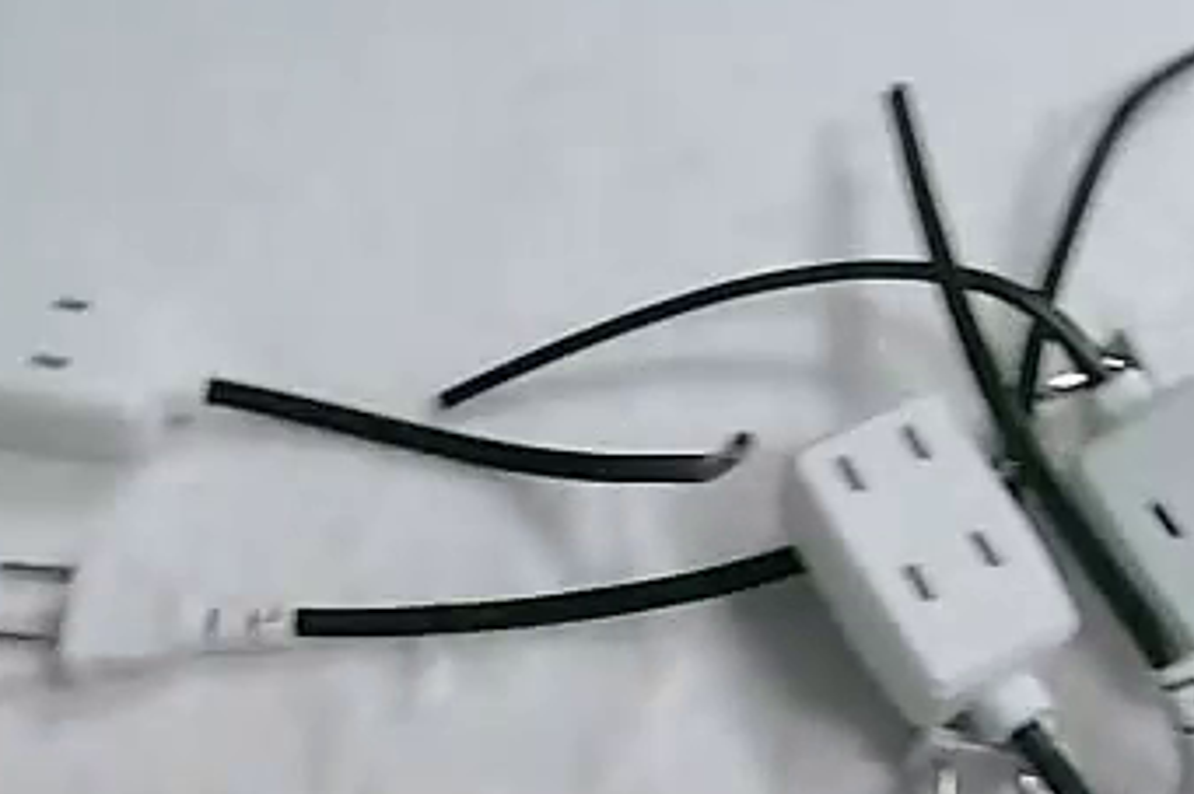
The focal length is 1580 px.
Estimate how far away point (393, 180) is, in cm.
31.7
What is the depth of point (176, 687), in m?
0.28
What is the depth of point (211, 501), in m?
0.29
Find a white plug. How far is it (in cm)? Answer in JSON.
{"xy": [22, 358], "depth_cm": 28.3}
